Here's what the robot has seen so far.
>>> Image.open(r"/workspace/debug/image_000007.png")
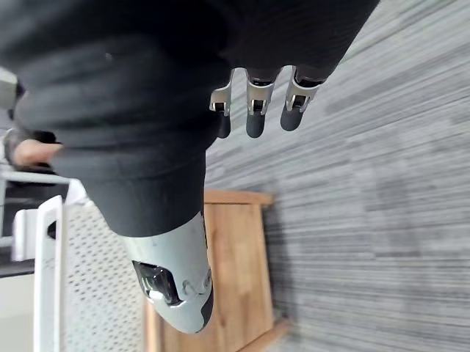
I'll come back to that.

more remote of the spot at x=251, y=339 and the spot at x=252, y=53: spot at x=251, y=339
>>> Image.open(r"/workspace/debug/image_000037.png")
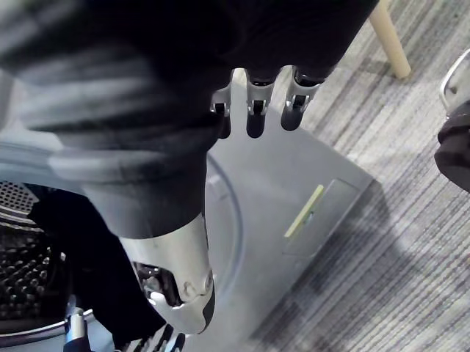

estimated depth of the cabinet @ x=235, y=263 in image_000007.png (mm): 534
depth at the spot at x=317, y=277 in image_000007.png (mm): 679
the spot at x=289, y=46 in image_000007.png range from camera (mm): 64
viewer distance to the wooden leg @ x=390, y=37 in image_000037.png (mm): 370
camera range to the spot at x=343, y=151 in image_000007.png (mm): 650
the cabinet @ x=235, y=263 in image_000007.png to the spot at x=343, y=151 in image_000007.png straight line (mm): 446
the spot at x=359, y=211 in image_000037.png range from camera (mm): 417
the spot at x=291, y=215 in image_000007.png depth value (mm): 760
